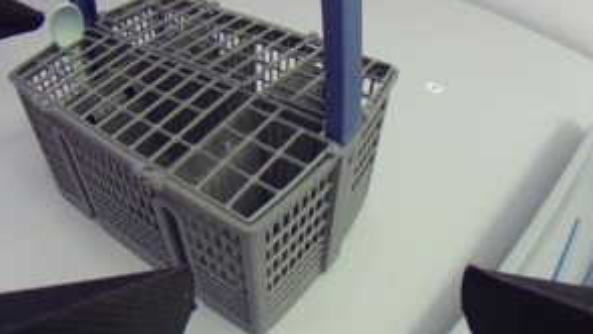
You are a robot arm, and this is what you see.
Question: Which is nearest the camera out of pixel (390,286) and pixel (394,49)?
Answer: pixel (390,286)

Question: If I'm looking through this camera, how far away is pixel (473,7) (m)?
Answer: 0.629

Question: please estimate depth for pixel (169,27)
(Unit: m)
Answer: 0.301

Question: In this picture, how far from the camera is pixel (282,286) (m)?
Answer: 0.249

